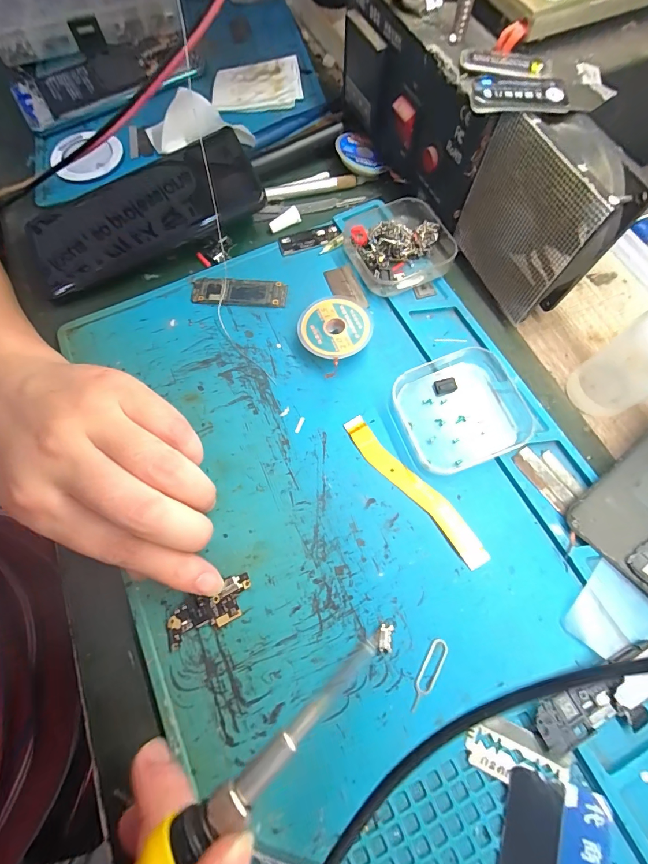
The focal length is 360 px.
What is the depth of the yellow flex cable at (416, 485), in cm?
19.9
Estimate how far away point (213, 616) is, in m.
0.178
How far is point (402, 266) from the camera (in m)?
0.231
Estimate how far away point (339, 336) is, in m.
0.221
